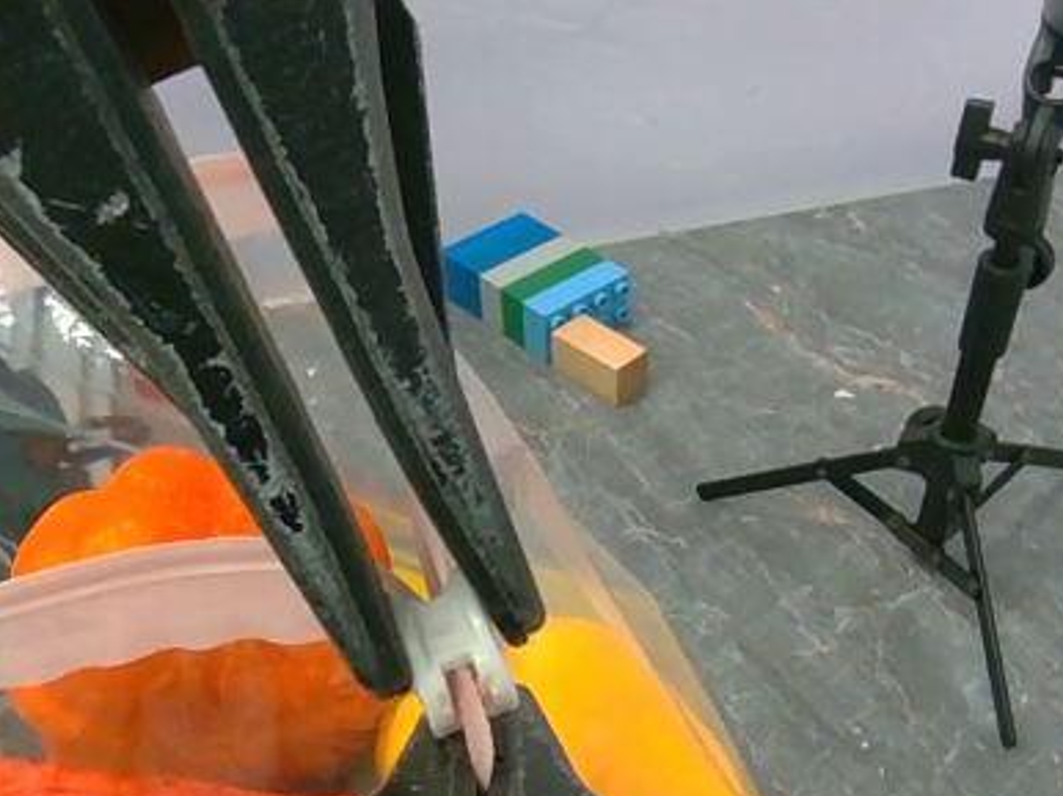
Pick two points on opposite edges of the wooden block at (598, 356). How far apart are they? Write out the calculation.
True size ≈ 5.5 cm
Endpoints: (558, 333), (646, 385)
Size in the image = √((646 − 558)² + (385 − 333)²) = 102 px
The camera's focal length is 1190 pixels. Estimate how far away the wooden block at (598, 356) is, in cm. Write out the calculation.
Distance from the camera = focal length × true size ÷ size in the image = 1190 × 5.5 ÷ 102 = 64.2 cm
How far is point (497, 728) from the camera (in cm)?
12.6
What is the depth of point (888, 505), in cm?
54.1
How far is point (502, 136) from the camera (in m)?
0.767
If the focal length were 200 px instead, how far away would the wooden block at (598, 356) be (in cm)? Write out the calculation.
Distance from the camera = focal length × true size ÷ size in the image = 200 × 5.5 ÷ 102 = 10.8 cm
